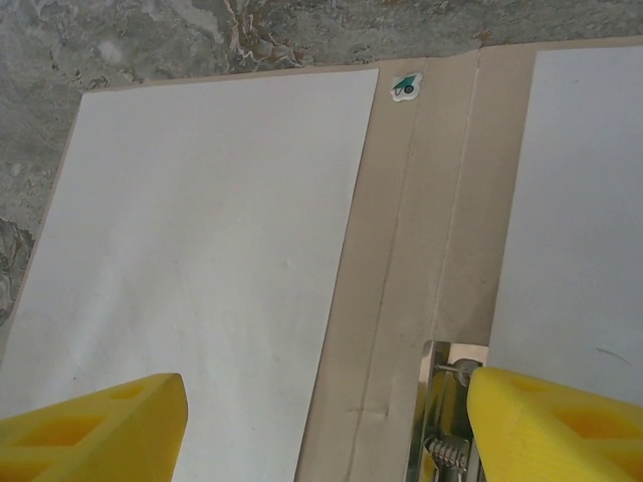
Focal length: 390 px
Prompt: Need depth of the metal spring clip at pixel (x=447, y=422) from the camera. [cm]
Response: 12.3 centimetres

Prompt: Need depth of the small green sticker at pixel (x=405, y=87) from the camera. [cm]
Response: 15.7 centimetres

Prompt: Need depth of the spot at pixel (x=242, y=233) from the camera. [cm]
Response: 17.8 centimetres

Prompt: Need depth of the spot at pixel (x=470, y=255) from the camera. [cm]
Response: 13.4 centimetres

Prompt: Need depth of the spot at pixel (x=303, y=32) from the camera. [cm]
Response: 18.9 centimetres

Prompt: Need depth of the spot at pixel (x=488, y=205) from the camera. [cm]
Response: 13.4 centimetres

